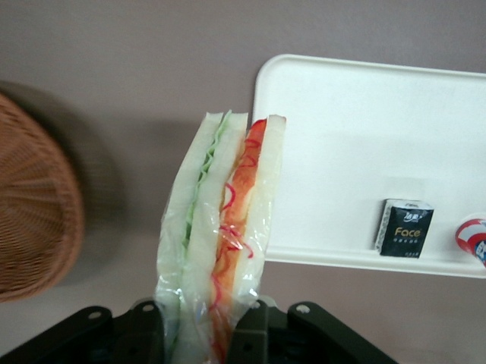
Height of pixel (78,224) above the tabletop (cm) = 5.7
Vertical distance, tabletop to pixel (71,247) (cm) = 5.4
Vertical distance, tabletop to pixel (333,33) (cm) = 0.0
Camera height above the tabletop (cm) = 36.8
